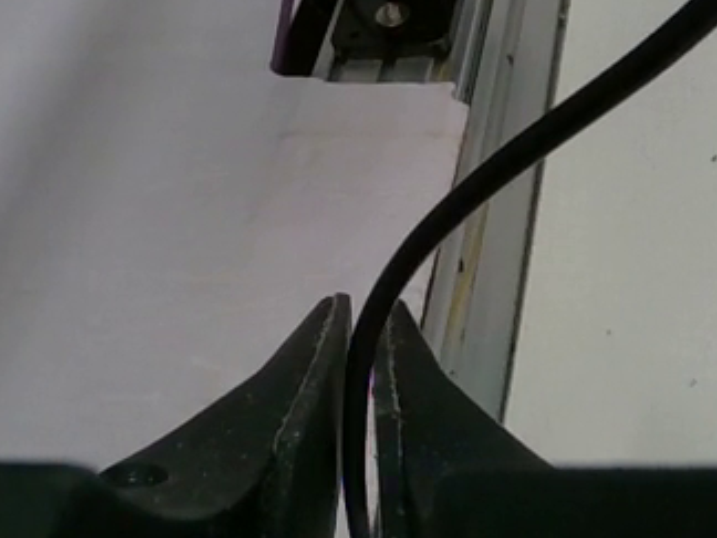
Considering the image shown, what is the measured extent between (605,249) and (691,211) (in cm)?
4.1

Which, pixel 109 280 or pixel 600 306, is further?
pixel 109 280

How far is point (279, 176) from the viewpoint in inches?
17.69

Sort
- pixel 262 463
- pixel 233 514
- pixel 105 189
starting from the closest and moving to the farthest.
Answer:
1. pixel 233 514
2. pixel 262 463
3. pixel 105 189

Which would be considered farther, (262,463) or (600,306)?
(600,306)

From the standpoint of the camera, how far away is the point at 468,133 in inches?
16.99

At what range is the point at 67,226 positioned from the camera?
0.47 m

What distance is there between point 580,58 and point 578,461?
0.705ft

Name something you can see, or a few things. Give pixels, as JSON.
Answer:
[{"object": "cord", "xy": [576, 122]}]

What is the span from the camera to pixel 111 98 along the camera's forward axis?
527 millimetres

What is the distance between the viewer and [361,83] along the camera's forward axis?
47.4 cm

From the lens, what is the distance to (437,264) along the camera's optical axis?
15.39 inches

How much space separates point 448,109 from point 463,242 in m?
0.09

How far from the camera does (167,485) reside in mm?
73

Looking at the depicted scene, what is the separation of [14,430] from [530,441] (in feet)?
0.77

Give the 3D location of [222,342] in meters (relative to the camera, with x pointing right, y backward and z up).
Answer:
(-0.061, -0.398, -0.033)

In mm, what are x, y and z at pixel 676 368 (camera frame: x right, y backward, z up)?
(123, -332, -38)

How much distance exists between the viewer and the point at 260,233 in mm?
431
